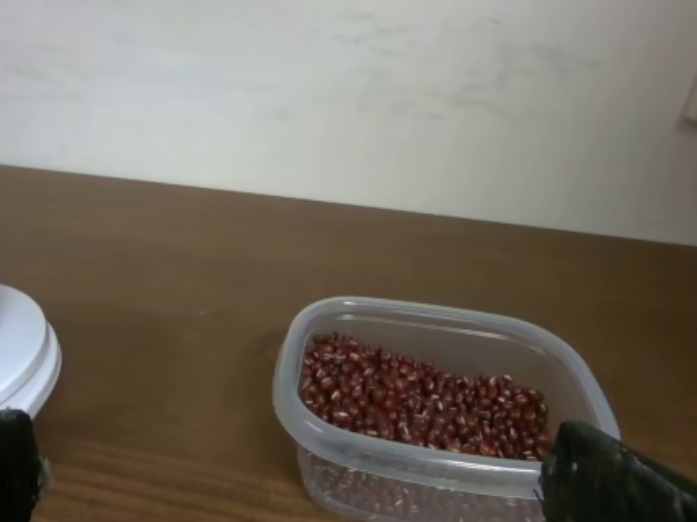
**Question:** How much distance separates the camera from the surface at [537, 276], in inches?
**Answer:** approx. 20.8 in

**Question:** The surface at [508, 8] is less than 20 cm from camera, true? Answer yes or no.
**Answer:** no

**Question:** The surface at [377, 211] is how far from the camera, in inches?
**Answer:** approx. 24.4 in

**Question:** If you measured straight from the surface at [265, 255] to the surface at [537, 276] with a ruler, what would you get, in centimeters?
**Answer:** approx. 26.3 cm

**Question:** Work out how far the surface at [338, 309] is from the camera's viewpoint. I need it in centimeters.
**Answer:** approx. 31.6 cm

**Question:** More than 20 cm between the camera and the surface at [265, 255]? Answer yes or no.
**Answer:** yes

